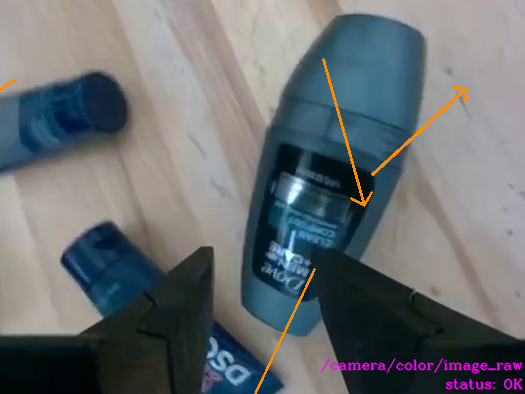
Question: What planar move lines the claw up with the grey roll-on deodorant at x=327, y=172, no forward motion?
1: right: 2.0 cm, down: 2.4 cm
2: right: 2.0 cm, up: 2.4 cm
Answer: 2

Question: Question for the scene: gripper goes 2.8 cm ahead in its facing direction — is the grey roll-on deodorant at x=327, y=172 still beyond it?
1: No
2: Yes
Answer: 1

